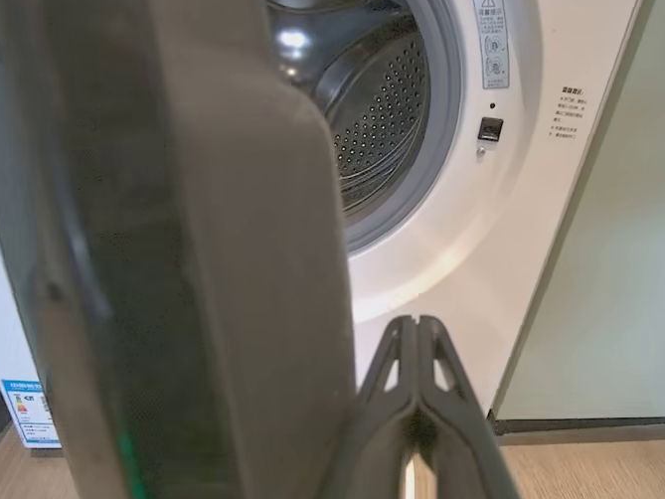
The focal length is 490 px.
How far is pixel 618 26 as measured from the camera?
0.374m

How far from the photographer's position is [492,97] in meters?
0.427

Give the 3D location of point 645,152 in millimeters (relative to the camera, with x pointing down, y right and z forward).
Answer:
(-96, 306, 436)

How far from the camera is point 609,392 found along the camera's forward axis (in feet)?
2.074

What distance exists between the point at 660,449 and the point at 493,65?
70.9 cm

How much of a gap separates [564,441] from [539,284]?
351 mm

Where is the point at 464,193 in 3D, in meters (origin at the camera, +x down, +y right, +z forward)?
(-0.056, 0.132, 0.478)

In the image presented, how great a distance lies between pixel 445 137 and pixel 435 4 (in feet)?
0.373

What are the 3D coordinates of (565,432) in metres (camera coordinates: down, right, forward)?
(0.298, 0.371, 0.728)

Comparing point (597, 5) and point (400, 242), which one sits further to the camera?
point (400, 242)

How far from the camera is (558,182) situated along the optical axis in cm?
45.1

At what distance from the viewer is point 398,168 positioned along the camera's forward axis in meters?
0.477

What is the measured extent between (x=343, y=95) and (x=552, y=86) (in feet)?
0.606

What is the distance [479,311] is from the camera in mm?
540

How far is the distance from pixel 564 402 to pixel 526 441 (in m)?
0.114

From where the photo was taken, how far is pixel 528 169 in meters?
0.444

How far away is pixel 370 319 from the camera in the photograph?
1.788 ft

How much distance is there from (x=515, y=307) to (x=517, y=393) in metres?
0.155

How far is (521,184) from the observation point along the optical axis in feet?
1.484
